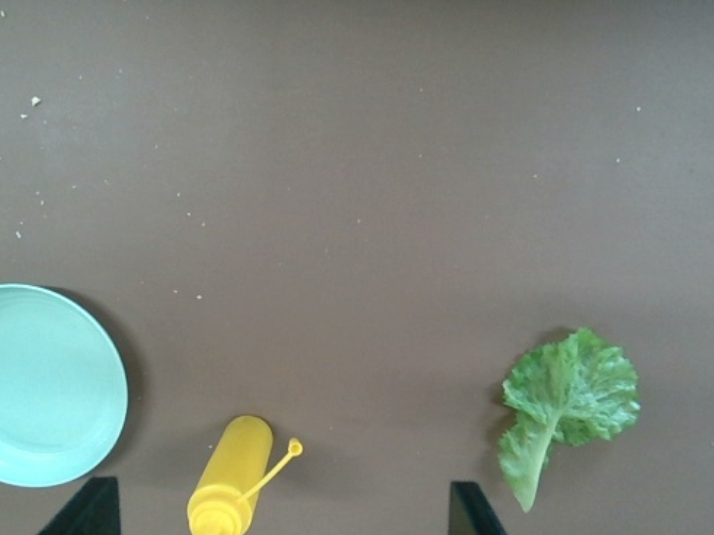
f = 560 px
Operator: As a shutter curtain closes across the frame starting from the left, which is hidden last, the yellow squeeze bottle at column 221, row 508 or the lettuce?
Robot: the lettuce
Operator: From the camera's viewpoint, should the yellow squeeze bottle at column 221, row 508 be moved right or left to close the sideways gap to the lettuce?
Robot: right
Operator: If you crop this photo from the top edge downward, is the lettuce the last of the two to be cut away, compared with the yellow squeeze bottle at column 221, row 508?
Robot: no
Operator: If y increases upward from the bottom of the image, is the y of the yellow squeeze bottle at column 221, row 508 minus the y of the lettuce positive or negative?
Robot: negative
